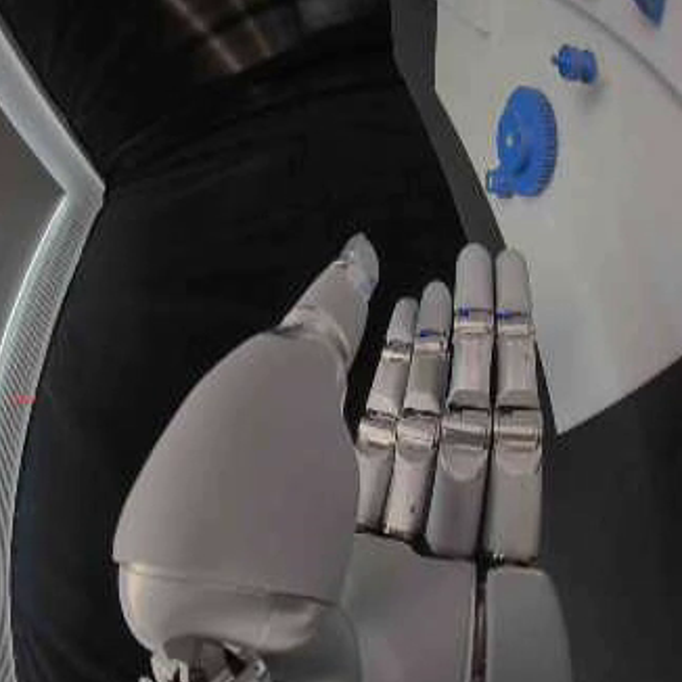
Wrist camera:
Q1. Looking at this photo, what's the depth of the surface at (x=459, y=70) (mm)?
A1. roughly 255 mm

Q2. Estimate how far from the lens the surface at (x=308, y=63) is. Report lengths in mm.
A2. roughly 942 mm

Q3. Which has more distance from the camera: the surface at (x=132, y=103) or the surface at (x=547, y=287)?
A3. the surface at (x=132, y=103)

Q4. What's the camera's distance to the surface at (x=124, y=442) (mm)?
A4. roughly 748 mm

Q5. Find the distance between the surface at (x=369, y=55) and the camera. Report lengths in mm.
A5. roughly 923 mm

